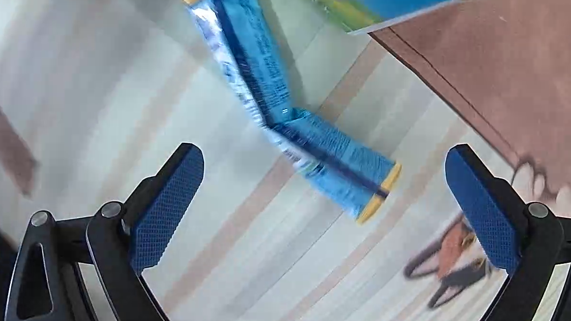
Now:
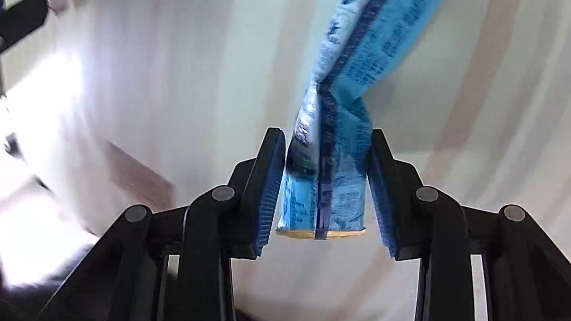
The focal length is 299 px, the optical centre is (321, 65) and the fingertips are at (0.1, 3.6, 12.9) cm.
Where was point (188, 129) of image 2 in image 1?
[70, 128]
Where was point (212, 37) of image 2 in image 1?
[115, 67]
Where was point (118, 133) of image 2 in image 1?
[9, 100]
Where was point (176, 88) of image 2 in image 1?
[72, 91]
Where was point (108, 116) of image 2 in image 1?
[6, 80]
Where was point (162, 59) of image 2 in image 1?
[72, 61]
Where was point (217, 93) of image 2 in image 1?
[101, 111]
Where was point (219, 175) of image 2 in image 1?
[81, 174]
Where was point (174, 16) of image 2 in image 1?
[94, 34]
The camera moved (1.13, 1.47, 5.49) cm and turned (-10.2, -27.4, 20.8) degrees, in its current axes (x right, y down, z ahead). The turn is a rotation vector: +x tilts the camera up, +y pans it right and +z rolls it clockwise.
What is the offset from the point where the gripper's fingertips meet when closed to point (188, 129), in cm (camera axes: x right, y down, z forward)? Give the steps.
In image 1: (70, 128)
Lens distortion: too large to triangulate
Depth: about 15.6 cm
Right of the camera: about -7.6 cm
Down from the camera: about 3.7 cm
Offset = (right, down, depth) - fingertips = (-7.6, 3.7, 15.6) - (0.1, 3.6, 12.9) = (-7.7, 0.1, 2.7) cm
Would closing now pinch that exact spot? no
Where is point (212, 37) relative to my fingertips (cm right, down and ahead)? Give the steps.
In image 1: (115, 67)
Lens distortion: too large to triangulate
Depth: about 13.6 cm
Right of the camera: about -5.2 cm
Down from the camera: about -1.3 cm
Offset = (right, down, depth) - fingertips = (-5.2, -1.3, 13.6) - (0.1, 3.6, 12.9) = (-5.3, -4.9, 0.7) cm
Would closing now pinch that exact spot? no
